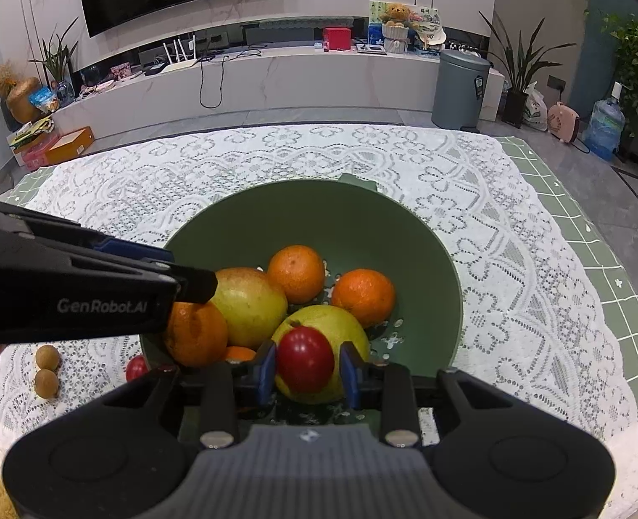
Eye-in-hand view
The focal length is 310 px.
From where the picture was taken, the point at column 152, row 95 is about 57 in away.
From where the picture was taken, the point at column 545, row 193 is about 15 in away.
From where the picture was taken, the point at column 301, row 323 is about 7 in away.
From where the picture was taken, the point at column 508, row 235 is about 13 in away.
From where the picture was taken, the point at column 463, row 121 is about 53 in away.
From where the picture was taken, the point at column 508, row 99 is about 58 in away.
